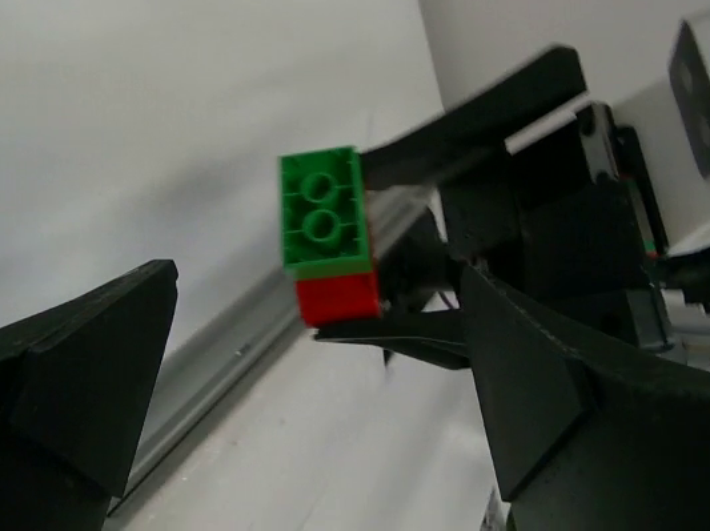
**Question:** In the real world, how wide is the green block at column 325, row 225, in millimetres?
**Answer:** That'd be about 32 mm.

**Question:** Along its longest axis, how long is the green block at column 325, row 225, in millimetres?
**Answer:** It measures roughly 50 mm.

